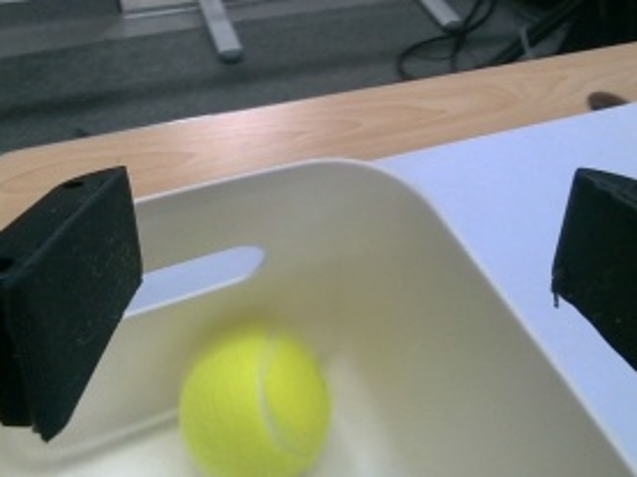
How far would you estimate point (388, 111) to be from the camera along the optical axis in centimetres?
44.7

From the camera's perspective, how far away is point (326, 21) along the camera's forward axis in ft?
5.55

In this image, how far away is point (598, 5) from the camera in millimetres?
1388

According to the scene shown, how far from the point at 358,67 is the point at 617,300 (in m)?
1.57

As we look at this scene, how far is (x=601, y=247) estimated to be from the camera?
8.9 centimetres

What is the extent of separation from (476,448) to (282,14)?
1725 millimetres

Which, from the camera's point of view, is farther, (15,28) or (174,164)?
(15,28)

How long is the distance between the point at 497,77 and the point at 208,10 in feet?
4.31

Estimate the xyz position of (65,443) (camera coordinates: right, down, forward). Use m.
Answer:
(-0.121, 0.098, 0.237)

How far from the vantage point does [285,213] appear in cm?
18.5

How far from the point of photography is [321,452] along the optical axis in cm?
25.1

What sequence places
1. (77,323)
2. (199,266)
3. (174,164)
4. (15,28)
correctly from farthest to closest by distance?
(15,28) → (174,164) → (199,266) → (77,323)

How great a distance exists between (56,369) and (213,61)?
1544 mm

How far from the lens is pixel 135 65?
4.711ft

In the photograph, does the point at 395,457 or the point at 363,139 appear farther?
the point at 363,139

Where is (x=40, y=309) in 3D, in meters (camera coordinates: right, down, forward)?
(-0.038, 0.010, 0.069)

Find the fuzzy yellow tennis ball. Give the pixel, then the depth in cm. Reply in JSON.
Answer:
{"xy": [255, 409], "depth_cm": 21.6}

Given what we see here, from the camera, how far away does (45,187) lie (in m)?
0.35
